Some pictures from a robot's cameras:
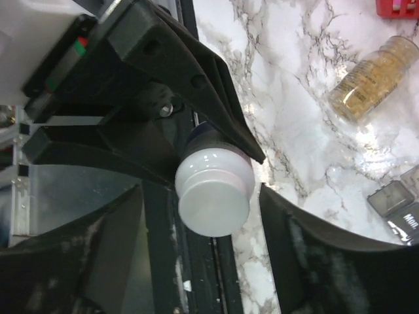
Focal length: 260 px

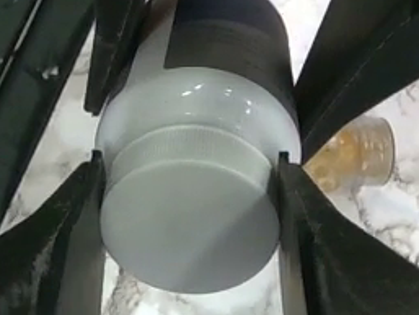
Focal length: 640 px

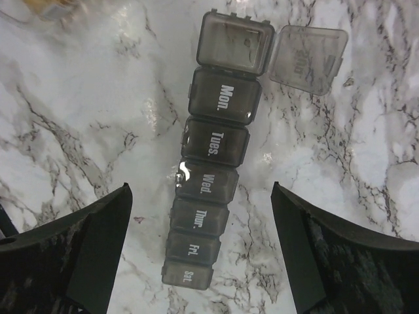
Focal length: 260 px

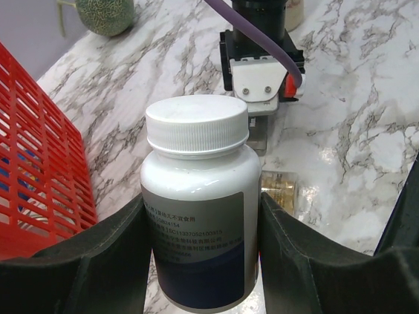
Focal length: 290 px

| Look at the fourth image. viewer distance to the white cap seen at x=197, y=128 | 3.7 inches. |
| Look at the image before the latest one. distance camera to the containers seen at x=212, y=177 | 6.6 inches. |
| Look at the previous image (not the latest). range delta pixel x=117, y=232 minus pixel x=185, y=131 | -1.3 inches. |
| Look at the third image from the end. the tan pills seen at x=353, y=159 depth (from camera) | 13.8 inches. |
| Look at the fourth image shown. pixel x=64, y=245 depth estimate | 3.2 inches. |
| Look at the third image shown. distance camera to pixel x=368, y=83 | 6.4 inches. |
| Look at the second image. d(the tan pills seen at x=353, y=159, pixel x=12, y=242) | 10.7 inches. |
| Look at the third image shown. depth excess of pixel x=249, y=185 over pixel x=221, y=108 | 1.8 inches. |
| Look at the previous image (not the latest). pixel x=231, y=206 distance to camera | 8.0 inches. |
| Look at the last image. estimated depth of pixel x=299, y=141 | 15.2 inches. |
